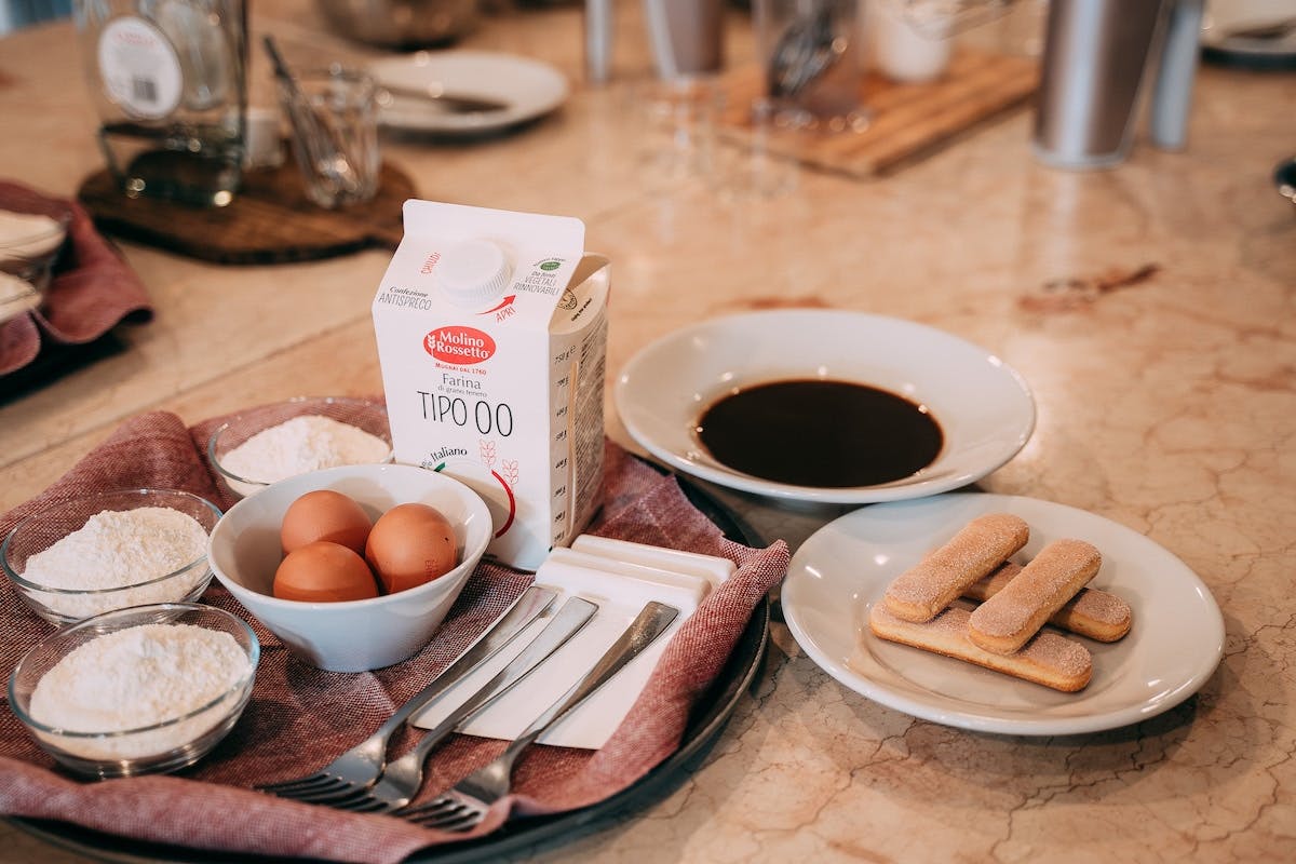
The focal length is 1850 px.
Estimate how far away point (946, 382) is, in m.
1.106
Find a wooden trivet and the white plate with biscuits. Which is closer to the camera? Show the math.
Wooden trivet: pixel (254, 220), depth ≈ 145.2 cm
White plate with biscuits: pixel (968, 687), depth ≈ 87.0 cm
Comparison: 87.0 < 145.2
Closer to the camera: white plate with biscuits
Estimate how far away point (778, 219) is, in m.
1.510
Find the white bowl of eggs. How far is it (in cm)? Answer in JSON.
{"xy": [351, 558], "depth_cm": 87.8}
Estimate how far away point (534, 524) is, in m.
0.955
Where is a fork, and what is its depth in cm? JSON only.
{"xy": [375, 746], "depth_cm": 84.0}
